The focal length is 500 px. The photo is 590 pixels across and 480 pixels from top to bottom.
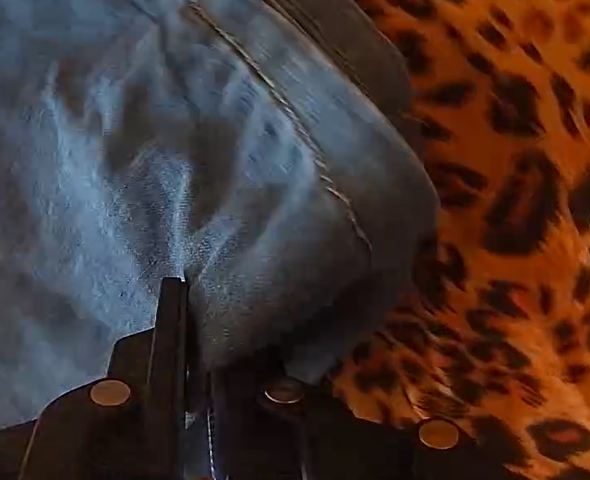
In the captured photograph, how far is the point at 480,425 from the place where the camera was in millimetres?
134

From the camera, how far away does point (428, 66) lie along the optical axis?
0.137 meters

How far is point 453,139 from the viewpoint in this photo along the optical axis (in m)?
0.135

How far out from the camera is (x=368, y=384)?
0.491ft

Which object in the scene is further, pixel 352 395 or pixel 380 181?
pixel 352 395

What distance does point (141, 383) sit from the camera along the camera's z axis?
0.084m

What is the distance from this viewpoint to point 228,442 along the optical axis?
0.077 meters

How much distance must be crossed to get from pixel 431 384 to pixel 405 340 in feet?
0.052

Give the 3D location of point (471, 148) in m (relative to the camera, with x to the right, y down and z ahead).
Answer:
(0.050, -0.024, 0.133)

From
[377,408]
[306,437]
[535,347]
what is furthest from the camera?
[377,408]

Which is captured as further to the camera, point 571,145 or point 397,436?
point 571,145

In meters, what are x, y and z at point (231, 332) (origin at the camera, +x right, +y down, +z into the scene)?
(-0.012, 0.019, 0.102)

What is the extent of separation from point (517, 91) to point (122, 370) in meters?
0.120

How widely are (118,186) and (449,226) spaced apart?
0.306 ft

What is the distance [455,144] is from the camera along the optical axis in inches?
5.33

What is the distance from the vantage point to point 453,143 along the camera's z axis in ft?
0.444

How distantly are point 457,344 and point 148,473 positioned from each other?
0.097m

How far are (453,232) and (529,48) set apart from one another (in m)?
0.056

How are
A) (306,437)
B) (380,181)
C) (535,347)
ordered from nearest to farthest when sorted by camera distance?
(306,437), (380,181), (535,347)

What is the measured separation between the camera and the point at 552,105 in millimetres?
121

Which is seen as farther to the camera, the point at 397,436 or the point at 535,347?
the point at 535,347

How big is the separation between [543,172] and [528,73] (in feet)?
0.089

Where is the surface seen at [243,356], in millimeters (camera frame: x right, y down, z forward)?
(-10, 24, 100)
